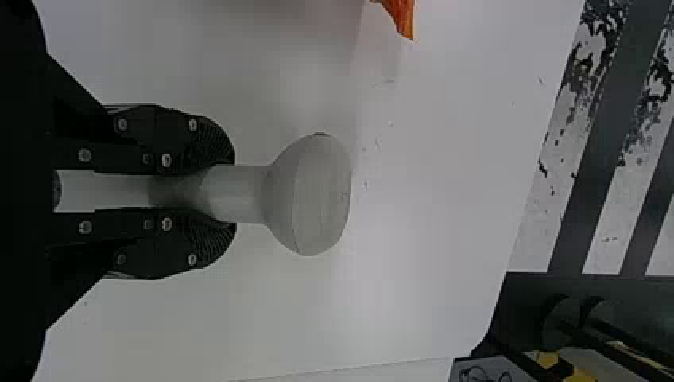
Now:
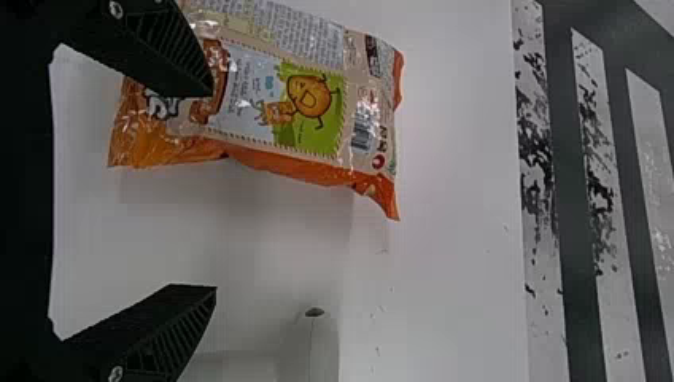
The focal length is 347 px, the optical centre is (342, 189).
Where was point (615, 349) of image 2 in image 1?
[606, 233]
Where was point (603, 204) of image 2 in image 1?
[658, 91]
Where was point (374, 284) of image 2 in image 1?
[373, 115]
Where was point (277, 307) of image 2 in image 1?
[258, 122]
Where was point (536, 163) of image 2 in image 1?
[600, 31]
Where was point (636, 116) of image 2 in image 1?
out of view
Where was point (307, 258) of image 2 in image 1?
[297, 72]
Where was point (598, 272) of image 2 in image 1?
[621, 163]
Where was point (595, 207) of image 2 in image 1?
[648, 94]
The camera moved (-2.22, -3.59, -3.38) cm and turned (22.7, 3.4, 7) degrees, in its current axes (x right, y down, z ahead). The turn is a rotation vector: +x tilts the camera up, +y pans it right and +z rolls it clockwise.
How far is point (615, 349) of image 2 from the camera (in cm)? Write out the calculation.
Match in image 1: (606, 233)
Lens distortion: small
Without the rotation = (606, 233) rotated by (-22.7, -3.4, -7) degrees = (616, 346)
Parallax in y = 346 - 349 = -3 px, too small to triangulate
Estimated depth: about 182.6 cm
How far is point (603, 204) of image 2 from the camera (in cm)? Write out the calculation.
Match in image 1: (658, 91)
Lens distortion: small
Without the rotation = (658, 91) rotated by (-22.7, -3.4, -7) degrees = (604, 199)
Parallax in y = 199 - 204 = -5 px, too small to triangulate
Estimated depth: about 206.3 cm
